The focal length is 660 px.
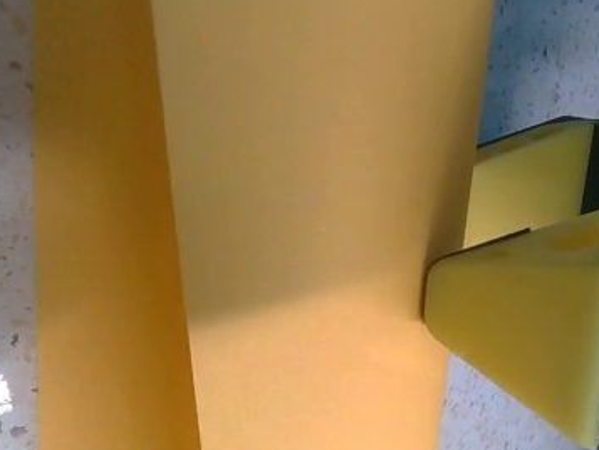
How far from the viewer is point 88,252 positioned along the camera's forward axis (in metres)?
0.113

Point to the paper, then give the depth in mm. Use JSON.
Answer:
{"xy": [304, 193], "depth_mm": 105}

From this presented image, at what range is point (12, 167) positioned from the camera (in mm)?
107

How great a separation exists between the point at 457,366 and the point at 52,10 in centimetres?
19.1

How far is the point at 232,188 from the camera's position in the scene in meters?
0.096

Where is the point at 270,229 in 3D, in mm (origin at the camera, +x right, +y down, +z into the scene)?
(-4, 1, 102)

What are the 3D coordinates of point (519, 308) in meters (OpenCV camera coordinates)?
(0.039, 0.015, 0.112)

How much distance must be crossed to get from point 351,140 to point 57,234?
0.051 metres

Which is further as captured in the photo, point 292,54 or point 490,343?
point 490,343

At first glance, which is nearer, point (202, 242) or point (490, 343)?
point (202, 242)

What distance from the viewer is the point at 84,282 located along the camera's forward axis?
11.5 cm

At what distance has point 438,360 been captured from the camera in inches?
5.60

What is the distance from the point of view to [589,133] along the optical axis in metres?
0.182

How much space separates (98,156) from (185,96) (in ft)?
0.084

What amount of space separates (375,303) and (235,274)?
3.1 centimetres

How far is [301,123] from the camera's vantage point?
101mm

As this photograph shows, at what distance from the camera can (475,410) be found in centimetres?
26.3
